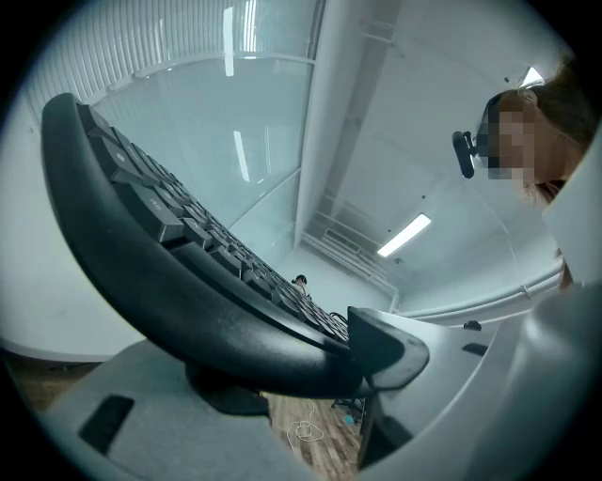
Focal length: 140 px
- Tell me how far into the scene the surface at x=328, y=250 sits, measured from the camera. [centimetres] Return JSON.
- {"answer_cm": 266}
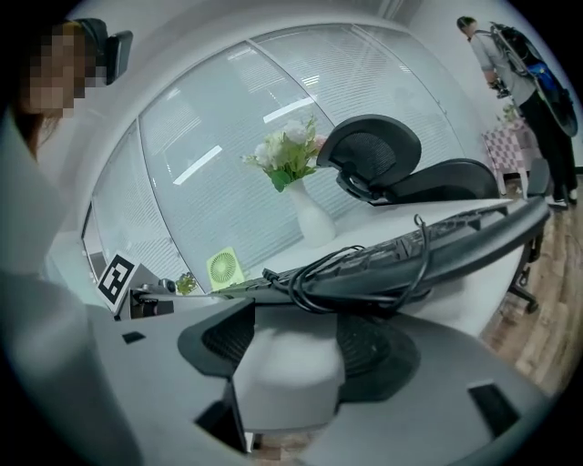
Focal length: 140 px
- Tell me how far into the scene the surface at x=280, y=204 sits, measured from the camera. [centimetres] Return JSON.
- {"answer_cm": 61}
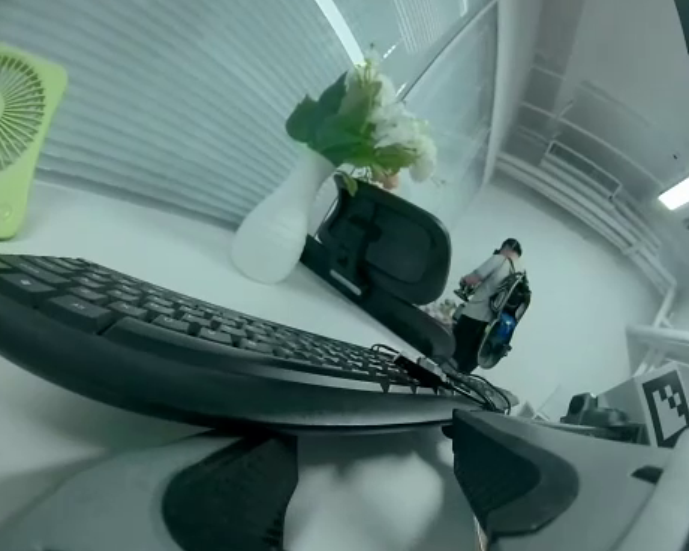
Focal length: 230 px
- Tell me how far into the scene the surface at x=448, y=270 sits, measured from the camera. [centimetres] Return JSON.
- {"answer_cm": 39}
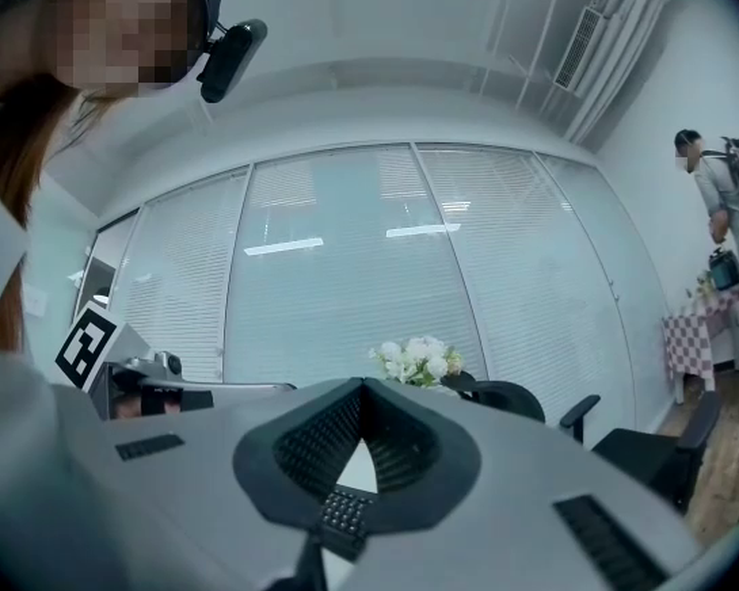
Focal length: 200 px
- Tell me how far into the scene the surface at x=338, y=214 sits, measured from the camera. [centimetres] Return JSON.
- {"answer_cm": 91}
